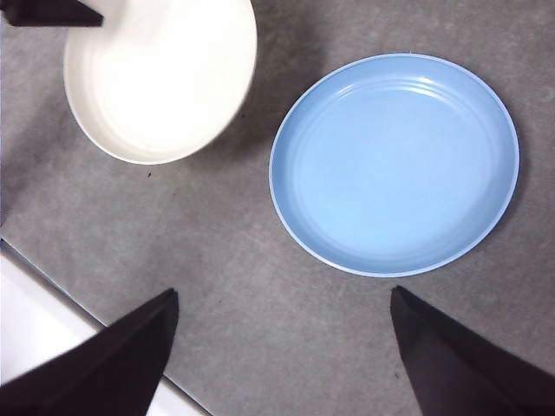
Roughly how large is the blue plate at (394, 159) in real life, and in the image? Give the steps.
Actual size ≈ 19.8 cm
Edge pixels: (270, 165), (518, 165)
Size in the image = 518 - 270 = 248 px
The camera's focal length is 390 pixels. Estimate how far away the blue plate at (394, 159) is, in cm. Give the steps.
Distance = focal length * actual size / size in the image = 390 * 19.8 / 248 = 31.1 cm
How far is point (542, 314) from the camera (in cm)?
27.9
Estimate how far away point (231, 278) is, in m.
0.362
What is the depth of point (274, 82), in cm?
41.5
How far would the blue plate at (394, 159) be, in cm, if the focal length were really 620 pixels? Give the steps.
Distance = focal length * actual size / size in the image = 620 * 19.8 / 248 = 49.5 cm
